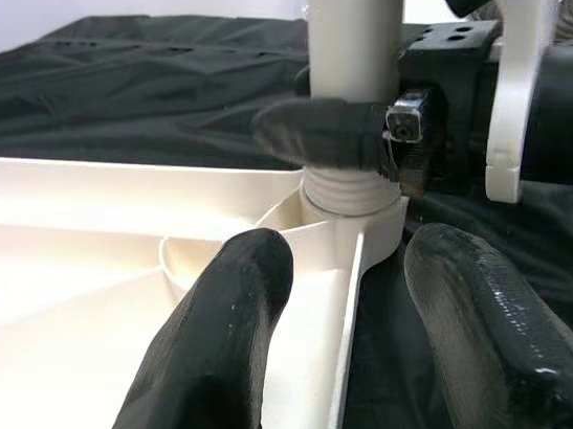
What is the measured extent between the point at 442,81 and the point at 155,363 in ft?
0.40

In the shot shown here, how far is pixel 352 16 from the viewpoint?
0.495 feet

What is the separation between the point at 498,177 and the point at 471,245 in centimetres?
6.5

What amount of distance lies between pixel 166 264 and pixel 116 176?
0.07 meters

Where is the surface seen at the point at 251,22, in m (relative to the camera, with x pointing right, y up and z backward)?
(-0.044, 0.249, -0.549)

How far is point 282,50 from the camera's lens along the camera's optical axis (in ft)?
1.52

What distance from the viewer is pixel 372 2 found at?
0.486 feet

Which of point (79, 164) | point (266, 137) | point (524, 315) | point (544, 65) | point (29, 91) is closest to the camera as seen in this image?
point (524, 315)

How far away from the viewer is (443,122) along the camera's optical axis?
13.9 centimetres

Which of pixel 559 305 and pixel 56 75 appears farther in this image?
pixel 56 75

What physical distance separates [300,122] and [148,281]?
97 mm

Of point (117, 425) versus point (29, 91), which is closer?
point (117, 425)

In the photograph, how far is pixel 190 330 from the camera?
0.06 metres

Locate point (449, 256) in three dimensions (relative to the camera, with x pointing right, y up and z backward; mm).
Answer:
(30, -8, -75)

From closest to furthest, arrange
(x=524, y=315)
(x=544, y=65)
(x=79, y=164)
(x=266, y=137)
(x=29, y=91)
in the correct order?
1. (x=524, y=315)
2. (x=544, y=65)
3. (x=266, y=137)
4. (x=79, y=164)
5. (x=29, y=91)

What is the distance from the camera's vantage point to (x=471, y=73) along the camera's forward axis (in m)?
0.13

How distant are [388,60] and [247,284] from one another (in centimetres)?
12.0

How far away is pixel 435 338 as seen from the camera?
81 mm

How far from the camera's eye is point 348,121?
5.96 inches

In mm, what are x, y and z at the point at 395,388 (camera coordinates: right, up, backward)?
(45, -71, -168)

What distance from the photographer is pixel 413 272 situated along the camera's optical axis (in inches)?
3.69
